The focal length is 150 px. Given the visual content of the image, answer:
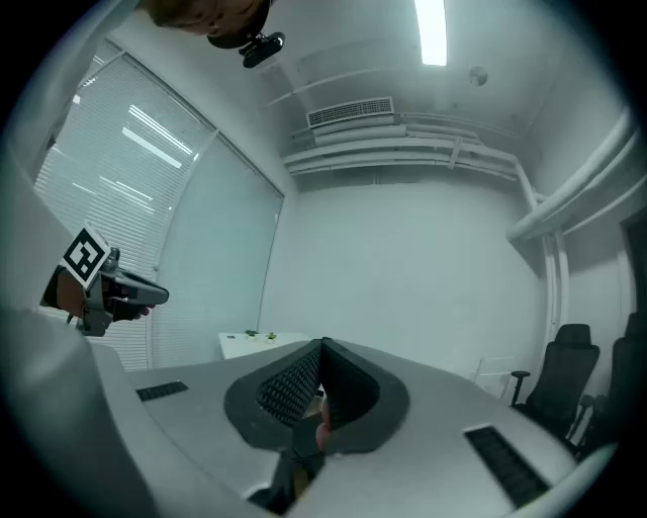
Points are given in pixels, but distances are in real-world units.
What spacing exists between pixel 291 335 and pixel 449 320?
1.559 metres

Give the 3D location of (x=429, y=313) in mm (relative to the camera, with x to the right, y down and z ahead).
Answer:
(1015, 486, 1282)

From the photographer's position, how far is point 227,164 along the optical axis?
110.5 centimetres

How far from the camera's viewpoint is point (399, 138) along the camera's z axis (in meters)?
1.214

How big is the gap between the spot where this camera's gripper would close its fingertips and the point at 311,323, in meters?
1.705

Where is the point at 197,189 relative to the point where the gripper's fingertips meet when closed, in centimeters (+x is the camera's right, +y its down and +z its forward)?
(-98.3, -62.6, 80.5)

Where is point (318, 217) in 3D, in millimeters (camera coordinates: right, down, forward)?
(-83, -623, 1995)

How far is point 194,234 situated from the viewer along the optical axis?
95.2 cm

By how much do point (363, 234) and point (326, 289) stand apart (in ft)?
2.537

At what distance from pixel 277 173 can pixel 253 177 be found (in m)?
0.402

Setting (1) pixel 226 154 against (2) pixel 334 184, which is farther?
(2) pixel 334 184

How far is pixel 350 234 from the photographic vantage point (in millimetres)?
1776

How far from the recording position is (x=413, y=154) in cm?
132.0

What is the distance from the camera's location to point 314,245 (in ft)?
6.262

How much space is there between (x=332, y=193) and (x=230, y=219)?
4.457ft

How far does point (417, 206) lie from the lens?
1.561m

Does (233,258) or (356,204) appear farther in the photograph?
(356,204)

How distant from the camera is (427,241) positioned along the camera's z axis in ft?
4.733

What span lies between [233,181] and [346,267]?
57.14 inches

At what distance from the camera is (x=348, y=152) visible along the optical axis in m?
1.593

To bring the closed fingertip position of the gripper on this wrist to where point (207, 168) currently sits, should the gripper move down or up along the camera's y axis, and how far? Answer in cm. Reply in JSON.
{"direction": "up", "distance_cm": 83.1}

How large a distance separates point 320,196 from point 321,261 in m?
0.962

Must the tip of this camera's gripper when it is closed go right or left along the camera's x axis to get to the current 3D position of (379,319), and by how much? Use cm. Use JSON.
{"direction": "right", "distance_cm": 55.7}

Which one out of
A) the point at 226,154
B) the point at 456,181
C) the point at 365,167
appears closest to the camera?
the point at 226,154

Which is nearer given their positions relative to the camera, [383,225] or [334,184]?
[383,225]

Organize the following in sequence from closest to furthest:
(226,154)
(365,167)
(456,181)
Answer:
(226,154) < (456,181) < (365,167)

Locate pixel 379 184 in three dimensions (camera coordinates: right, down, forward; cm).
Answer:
(71.0, -102.7, 179.7)
